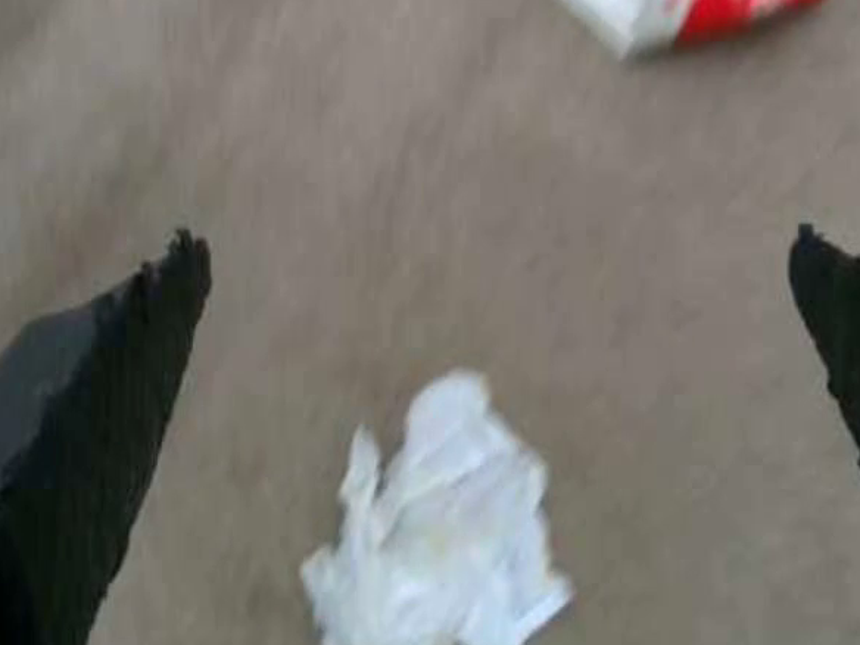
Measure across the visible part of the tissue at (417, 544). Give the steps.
True size ≈ 11.4 cm
Edges: (304, 593), (547, 488)
Size in pixels = √((547 - 304)² + (593 - 488)²) = 265 px
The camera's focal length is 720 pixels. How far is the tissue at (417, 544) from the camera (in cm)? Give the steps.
Depth = focal length · true size / size in pixels = 720 · 11.4 / 265 = 31.0 cm
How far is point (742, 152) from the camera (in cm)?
37.0
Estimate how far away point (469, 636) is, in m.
0.293
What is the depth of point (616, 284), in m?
0.355
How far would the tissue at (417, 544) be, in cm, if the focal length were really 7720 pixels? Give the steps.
Depth = focal length · true size / size in pixels = 7720 · 11.4 / 265 = 332.1 cm
